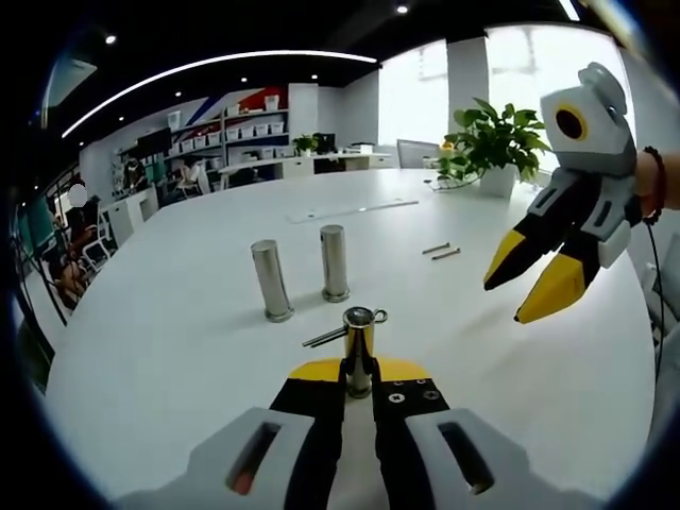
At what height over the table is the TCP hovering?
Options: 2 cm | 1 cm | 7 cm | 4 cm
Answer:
2 cm
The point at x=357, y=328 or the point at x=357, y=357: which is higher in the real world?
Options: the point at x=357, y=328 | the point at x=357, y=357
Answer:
the point at x=357, y=328
